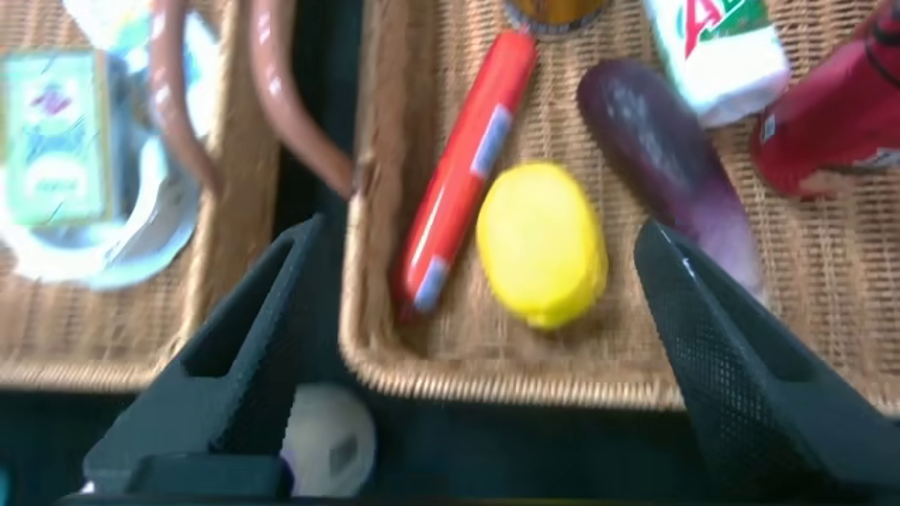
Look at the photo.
**what is distance of the lemon to the camera
(in mm)**
204 millimetres.

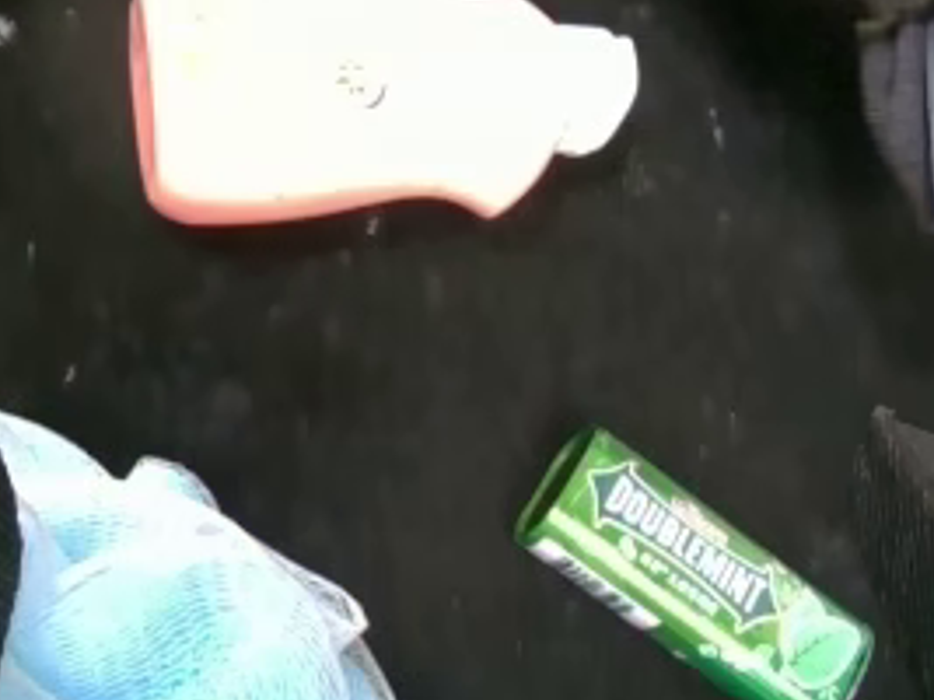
**what is distance of the green gum pack to the camera
(in mm)**
241 millimetres.

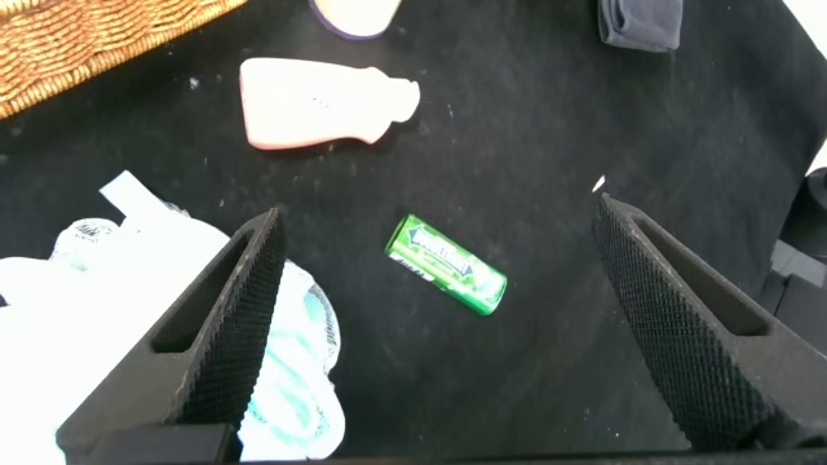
**what is distance of the pink bottle at (314, 102) to the camera
(in mm)**
250 millimetres.

